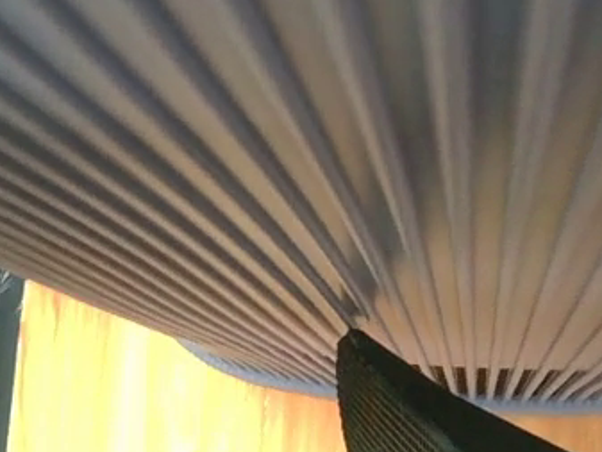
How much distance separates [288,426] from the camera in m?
0.303

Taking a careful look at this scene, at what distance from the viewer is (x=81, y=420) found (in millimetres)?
322

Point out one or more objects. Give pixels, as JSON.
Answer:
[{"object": "ribbed wall", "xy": [240, 54]}]

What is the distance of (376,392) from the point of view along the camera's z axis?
121mm

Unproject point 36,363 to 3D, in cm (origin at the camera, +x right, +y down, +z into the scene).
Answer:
(-11.9, 6.2, 33.2)

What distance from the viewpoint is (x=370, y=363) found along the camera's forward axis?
12.8 centimetres

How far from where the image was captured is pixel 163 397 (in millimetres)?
316

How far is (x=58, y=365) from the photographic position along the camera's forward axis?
1.081 feet

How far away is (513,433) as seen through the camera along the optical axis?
0.323 ft

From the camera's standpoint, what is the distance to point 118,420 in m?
0.318
